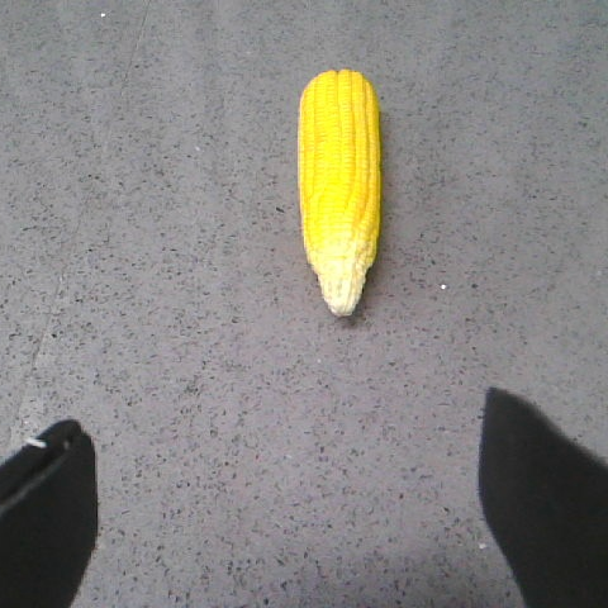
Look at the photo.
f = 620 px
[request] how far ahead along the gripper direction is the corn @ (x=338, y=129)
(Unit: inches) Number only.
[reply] 11.1
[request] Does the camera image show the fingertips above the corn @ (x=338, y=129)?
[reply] no
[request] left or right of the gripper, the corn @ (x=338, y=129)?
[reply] right
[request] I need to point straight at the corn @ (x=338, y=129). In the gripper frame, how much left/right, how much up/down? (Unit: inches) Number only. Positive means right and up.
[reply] (1.2, 1.2)
